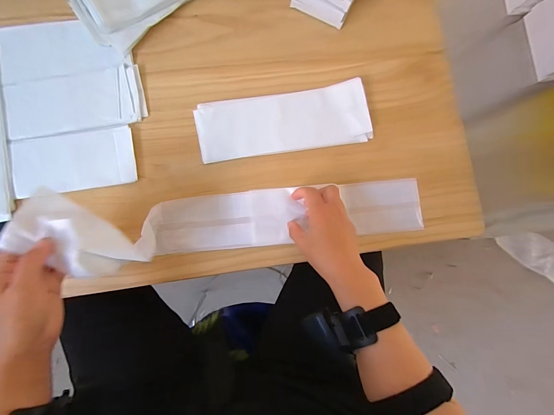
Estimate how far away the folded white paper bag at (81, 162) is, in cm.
39.9
